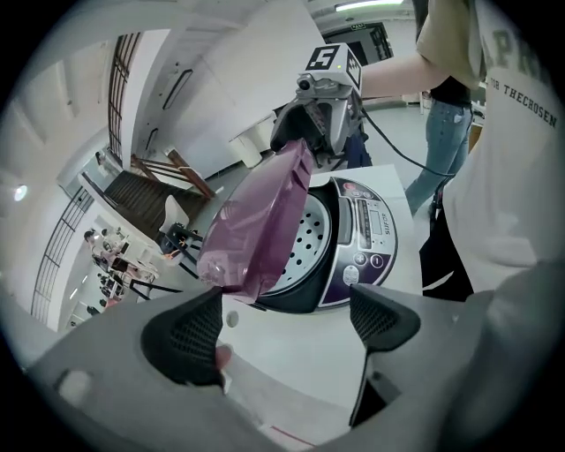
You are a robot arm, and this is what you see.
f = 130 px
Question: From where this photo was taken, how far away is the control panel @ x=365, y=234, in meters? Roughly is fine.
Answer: Around 0.15 meters.

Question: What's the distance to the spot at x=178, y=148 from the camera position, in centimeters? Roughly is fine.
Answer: About 330 centimeters.

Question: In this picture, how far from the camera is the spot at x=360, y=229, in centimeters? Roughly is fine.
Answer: I'd say 15 centimeters.

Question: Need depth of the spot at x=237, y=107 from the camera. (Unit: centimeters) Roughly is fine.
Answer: I'd estimate 212 centimeters.

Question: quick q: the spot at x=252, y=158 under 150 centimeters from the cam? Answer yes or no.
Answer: no

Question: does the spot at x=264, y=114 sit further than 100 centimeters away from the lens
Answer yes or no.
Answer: yes

